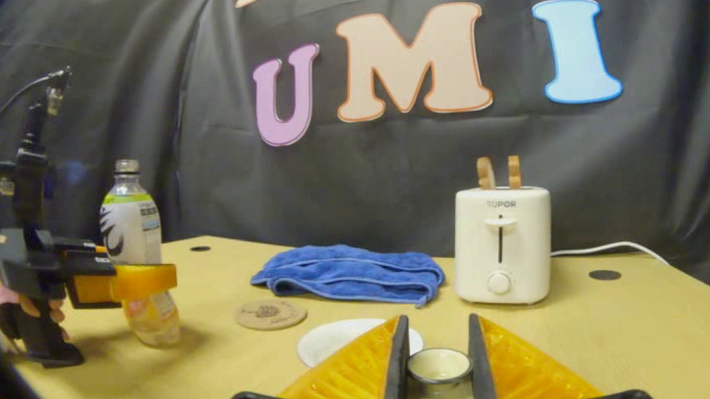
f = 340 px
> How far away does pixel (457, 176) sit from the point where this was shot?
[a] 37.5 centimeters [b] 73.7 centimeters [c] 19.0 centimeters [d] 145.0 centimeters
[b]
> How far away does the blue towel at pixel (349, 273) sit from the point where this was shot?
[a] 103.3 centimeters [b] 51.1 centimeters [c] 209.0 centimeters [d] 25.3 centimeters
[b]
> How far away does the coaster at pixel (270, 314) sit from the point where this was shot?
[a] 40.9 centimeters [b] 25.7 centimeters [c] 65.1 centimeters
[a]
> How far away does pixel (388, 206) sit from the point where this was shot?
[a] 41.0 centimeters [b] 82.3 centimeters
[b]
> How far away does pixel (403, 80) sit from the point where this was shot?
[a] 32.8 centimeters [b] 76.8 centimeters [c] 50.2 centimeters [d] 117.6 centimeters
[b]
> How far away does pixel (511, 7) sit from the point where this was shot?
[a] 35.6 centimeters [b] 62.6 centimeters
[b]
